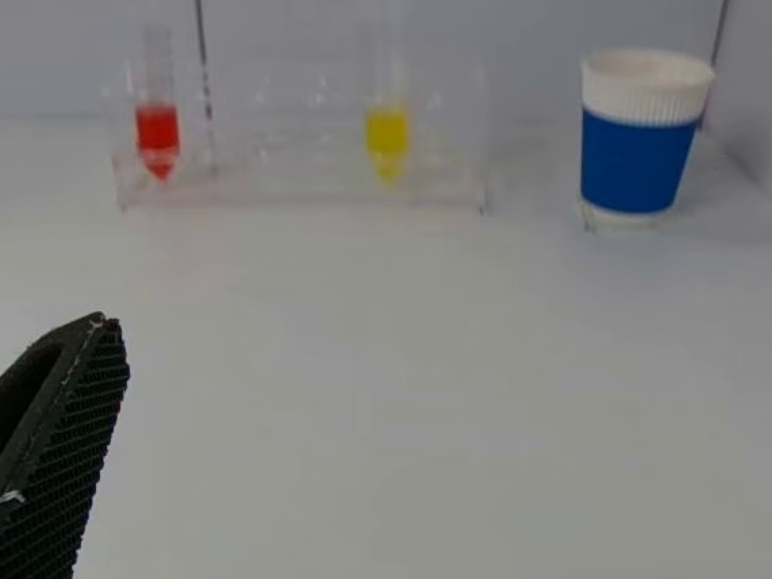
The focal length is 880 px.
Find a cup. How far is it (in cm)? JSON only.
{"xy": [642, 85], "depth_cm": 49.3}
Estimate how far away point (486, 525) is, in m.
0.327
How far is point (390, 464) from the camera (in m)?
0.354
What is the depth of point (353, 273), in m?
0.489
